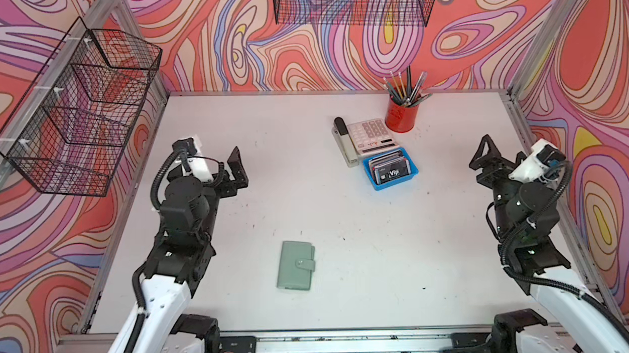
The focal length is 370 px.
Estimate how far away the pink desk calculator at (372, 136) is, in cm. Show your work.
Endpoints: (353, 140), (391, 132)
Actual span ~ 12.3 cm
Apparent span = sqrt((391 - 353)**2 + (140 - 132)**2) = 39 px
Distance = focal length * actual span / apparent span = 370 * 12.3 / 39 = 116.7 cm
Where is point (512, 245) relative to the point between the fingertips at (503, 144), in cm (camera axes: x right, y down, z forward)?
-6.5, 16.1, -16.5
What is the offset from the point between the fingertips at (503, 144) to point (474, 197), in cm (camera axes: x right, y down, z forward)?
2.8, 15.2, 21.8
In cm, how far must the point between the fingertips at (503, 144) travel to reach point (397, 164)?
29.5
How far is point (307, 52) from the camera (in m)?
1.176
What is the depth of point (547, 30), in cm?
108.8
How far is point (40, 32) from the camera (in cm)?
73.7
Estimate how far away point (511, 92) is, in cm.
127.6
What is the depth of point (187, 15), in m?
1.063
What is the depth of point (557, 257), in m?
0.596
